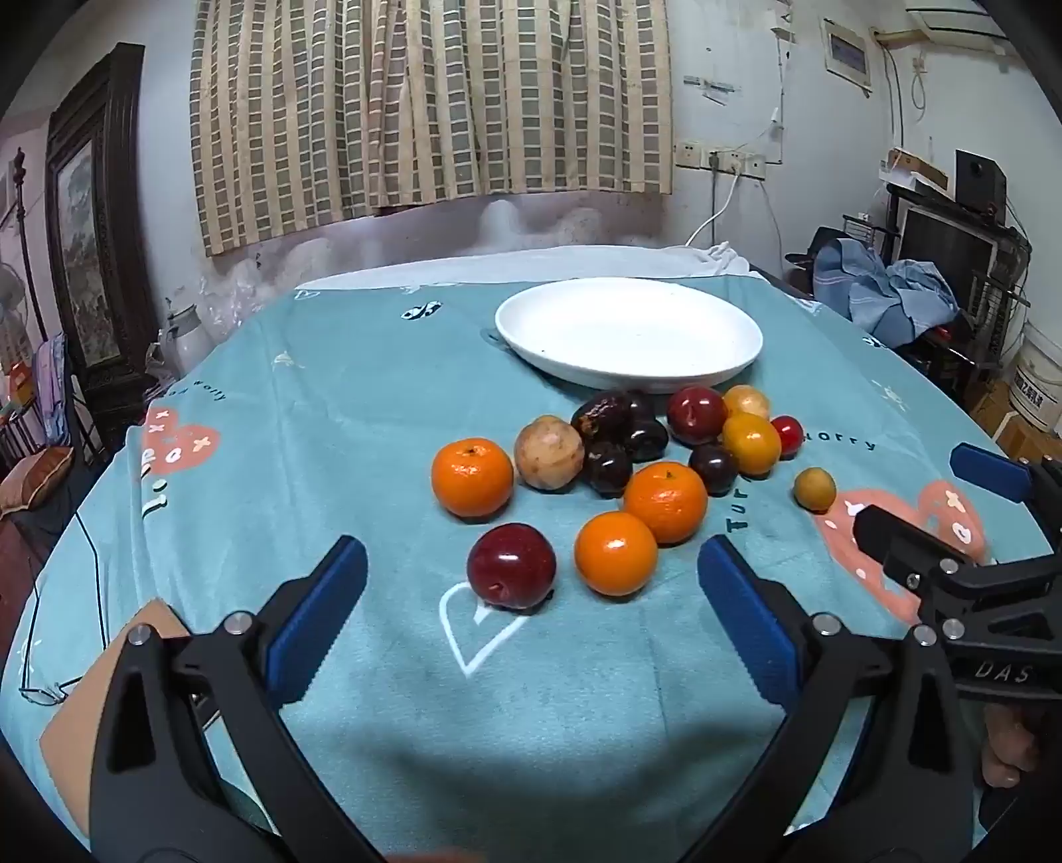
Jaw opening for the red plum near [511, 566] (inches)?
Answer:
About 1.5 in across.
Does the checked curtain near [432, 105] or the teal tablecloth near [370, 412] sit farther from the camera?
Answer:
I'd go with the checked curtain.
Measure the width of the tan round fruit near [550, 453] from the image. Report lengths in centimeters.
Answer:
That'd be about 4.0 cm.
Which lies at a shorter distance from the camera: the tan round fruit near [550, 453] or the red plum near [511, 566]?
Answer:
The closer one is the red plum.
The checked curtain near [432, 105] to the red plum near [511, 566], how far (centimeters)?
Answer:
107.0 cm
